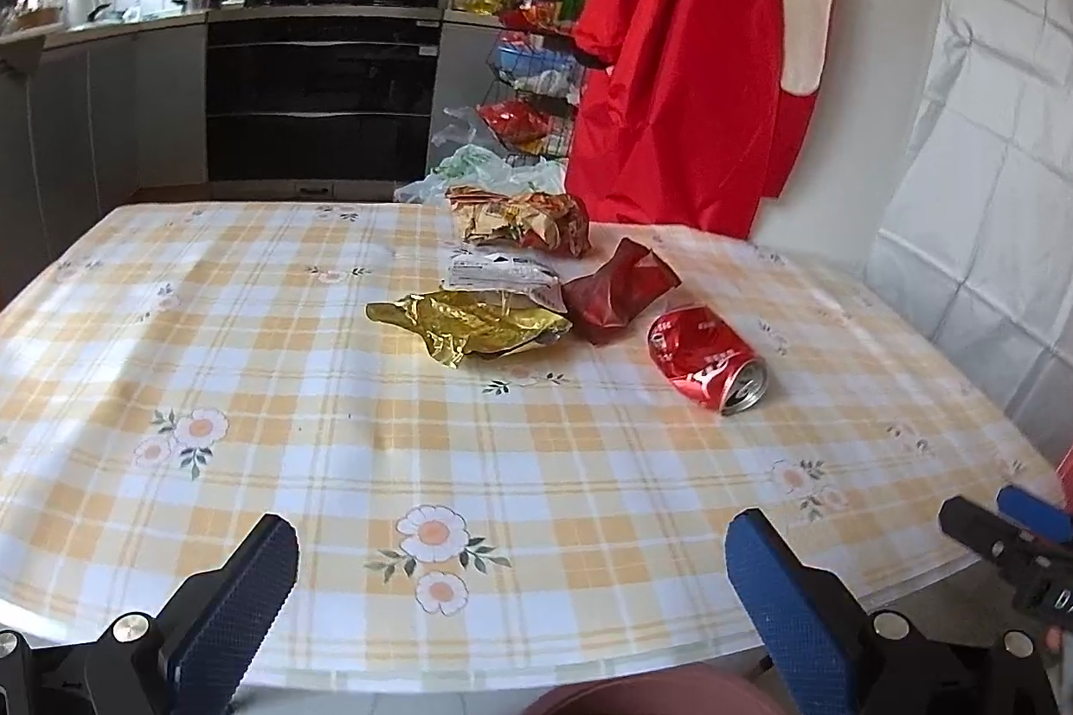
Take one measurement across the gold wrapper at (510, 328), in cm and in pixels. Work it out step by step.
Real span ≈ 13.4 cm
Opposite edges: (402, 328), (569, 328)
Span in pixels = 569 - 402 = 167 px
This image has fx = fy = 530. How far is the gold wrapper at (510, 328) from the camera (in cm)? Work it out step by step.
Distance from the camera = focal length · real span / span in pixels = 530 · 13.4 / 167 = 42.5 cm
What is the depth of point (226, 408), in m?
0.330
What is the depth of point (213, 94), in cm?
162.6
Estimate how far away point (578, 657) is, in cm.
23.3
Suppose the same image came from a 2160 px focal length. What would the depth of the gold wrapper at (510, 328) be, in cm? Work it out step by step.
Distance from the camera = focal length · real span / span in pixels = 2160 · 13.4 / 167 = 173.3 cm
